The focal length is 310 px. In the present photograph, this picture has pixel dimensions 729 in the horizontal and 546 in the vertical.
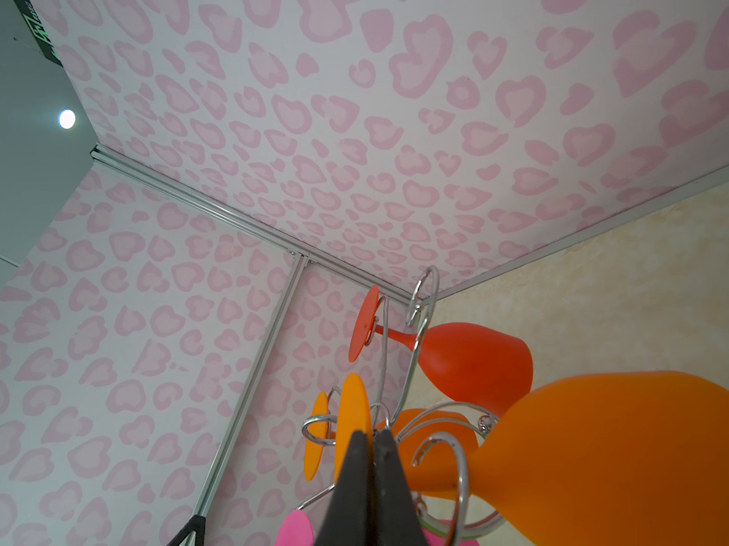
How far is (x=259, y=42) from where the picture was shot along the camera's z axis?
0.440 m

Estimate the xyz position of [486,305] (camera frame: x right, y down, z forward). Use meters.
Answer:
(0.265, 0.066, 0.658)

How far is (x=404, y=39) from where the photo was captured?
375 millimetres

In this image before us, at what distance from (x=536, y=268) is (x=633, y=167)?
8.09 inches

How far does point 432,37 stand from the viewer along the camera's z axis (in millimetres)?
363

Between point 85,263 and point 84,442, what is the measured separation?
14.46 inches

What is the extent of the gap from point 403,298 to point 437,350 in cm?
67.9

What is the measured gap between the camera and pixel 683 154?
37.6 cm

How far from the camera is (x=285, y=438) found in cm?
77.5

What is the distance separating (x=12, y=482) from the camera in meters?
0.588

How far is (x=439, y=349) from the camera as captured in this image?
11.84 inches

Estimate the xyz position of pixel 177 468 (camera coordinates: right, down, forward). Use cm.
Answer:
(-41.5, 40.9, 68.2)

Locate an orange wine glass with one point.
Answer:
(643,449)

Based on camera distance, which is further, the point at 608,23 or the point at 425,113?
the point at 425,113

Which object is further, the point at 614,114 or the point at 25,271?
the point at 25,271

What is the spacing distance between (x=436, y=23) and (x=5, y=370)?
969 mm

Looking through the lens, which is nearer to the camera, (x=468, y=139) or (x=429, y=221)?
(x=468, y=139)

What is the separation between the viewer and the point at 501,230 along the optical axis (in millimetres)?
599
